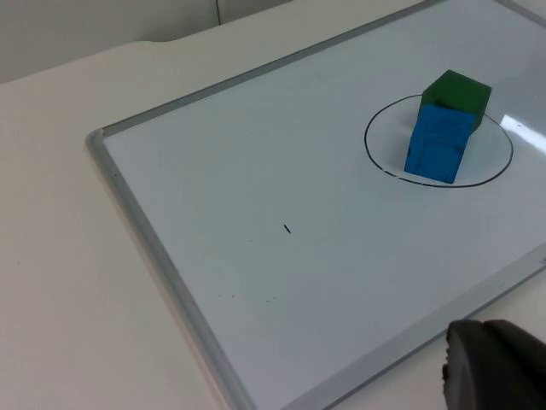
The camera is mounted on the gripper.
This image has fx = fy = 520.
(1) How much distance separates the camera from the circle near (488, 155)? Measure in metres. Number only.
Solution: 0.534
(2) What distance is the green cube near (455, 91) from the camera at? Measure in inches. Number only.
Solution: 20.4
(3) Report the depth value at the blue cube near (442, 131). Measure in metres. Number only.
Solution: 0.483
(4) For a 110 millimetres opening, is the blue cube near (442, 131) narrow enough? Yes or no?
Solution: yes
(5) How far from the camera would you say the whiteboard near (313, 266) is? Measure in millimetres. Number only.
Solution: 456
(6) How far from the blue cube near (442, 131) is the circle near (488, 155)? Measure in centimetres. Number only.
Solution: 8.1
